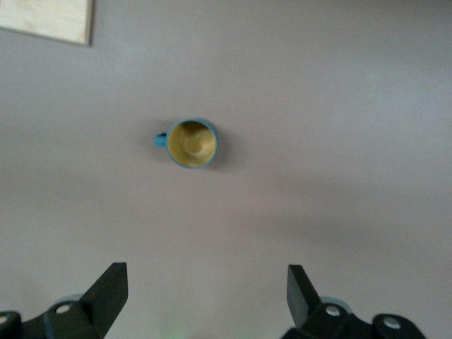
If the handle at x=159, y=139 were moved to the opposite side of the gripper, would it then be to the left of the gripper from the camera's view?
No
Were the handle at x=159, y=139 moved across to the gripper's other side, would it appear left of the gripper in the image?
No
